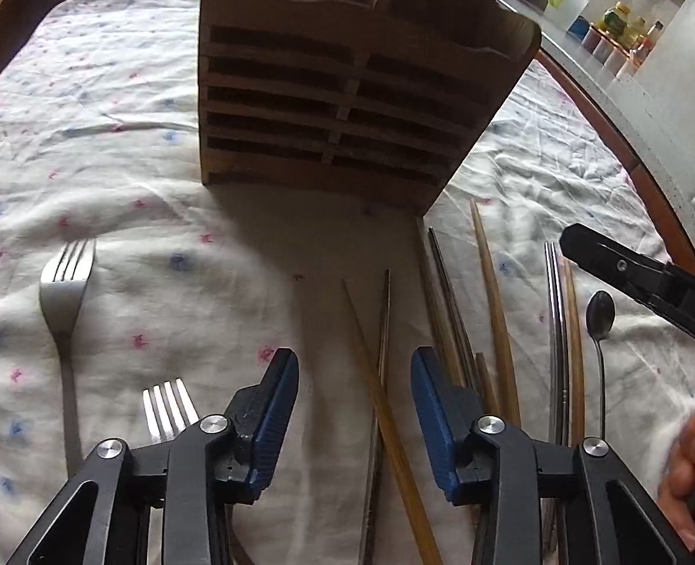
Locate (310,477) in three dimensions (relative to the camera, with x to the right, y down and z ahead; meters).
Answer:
(-0.015, 0.081, 0.134)

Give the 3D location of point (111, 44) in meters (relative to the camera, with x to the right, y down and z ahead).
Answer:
(-0.232, -0.227, 0.240)

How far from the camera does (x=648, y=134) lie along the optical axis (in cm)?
45.2

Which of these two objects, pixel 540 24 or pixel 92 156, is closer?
pixel 92 156

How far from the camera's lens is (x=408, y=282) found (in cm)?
19.7

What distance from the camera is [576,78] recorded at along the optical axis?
1.697 ft

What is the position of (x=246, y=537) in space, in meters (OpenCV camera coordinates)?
(-0.040, 0.102, 0.114)

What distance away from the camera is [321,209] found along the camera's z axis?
8.04 inches

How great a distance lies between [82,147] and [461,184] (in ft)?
0.887

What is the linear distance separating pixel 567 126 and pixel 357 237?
41.3cm

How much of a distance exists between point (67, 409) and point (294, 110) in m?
0.171

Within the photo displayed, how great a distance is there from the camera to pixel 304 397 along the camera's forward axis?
15.1cm

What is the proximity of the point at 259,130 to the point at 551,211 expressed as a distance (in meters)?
0.253

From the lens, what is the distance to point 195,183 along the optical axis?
0.189 m

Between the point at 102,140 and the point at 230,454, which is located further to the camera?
the point at 102,140

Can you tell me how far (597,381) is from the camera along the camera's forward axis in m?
0.202

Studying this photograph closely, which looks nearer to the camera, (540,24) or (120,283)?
(120,283)

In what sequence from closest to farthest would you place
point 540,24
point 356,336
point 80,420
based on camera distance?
point 80,420
point 356,336
point 540,24

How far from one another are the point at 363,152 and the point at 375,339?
0.314ft

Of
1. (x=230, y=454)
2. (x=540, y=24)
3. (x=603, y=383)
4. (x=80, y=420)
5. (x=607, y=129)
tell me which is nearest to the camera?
(x=230, y=454)

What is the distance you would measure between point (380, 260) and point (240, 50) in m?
0.129

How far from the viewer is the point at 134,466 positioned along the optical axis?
0.067m

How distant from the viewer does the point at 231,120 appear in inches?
6.21
